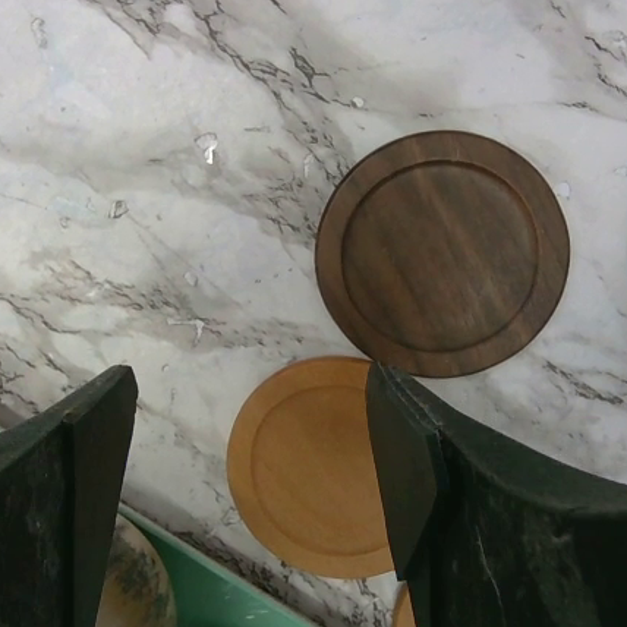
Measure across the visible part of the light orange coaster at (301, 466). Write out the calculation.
Actual span: about 8.6 cm
Edges: (292, 365), (316, 573)
Span in the image = sqrt((316 - 292)^2 + (573 - 365)^2) = 209 px
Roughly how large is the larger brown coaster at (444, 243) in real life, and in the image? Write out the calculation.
Actual span: about 9.0 cm
Edges: (315, 254), (569, 254)
Span in the image = 569 - 315 = 254 px
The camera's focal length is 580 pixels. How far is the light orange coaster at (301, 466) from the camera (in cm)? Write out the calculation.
Distance = focal length * actual span / span in the image = 580 * 8.6 / 209 = 23.9 cm
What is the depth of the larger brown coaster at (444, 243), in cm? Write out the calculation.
Distance = focal length * actual span / span in the image = 580 * 9.0 / 254 = 20.6 cm
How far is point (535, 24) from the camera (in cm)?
20.1
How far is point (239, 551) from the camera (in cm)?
24.4
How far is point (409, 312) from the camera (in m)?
0.214
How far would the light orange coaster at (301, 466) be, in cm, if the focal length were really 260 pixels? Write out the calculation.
Distance = focal length * actual span / span in the image = 260 * 8.6 / 209 = 10.7 cm
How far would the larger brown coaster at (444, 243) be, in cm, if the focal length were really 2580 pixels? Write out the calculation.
Distance = focal length * actual span / span in the image = 2580 * 9.0 / 254 = 91.4 cm
